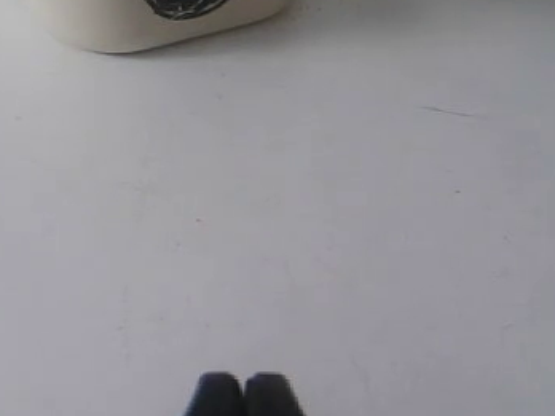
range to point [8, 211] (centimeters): 32.3
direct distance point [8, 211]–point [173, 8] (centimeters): 13.9
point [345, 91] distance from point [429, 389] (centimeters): 18.2
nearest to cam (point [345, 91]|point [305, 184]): point [305, 184]
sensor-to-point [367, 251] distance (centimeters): 32.4
